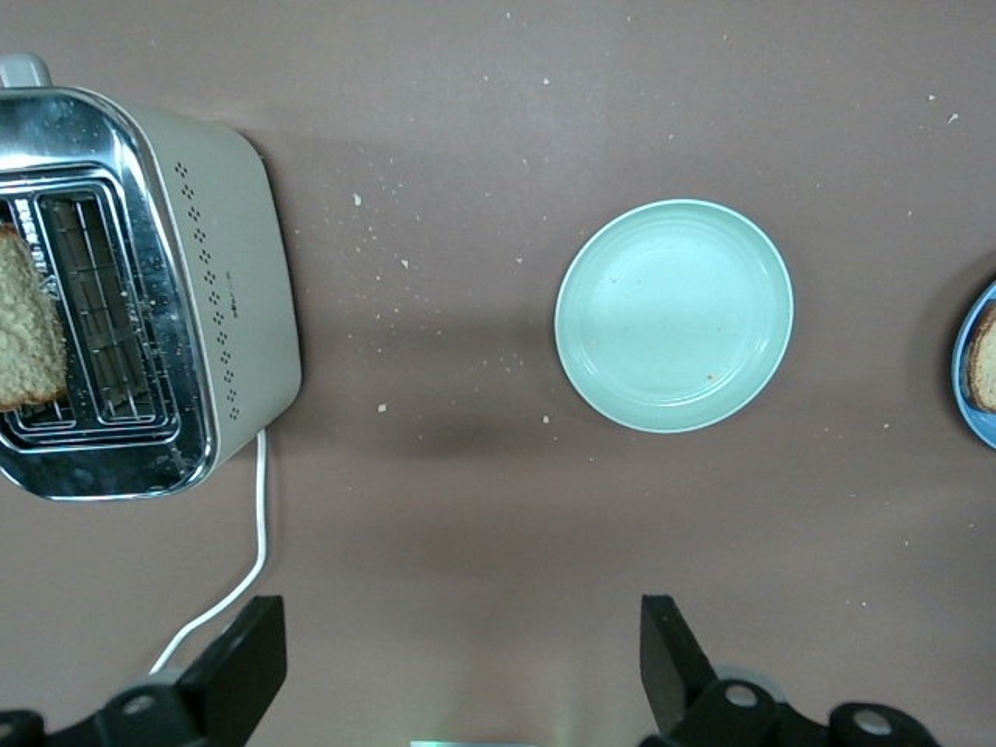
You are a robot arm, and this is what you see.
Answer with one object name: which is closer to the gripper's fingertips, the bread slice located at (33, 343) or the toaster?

The toaster

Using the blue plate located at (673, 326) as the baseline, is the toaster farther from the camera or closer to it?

Closer

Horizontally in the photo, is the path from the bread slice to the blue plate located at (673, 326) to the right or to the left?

Right

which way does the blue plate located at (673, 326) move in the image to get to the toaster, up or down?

Up

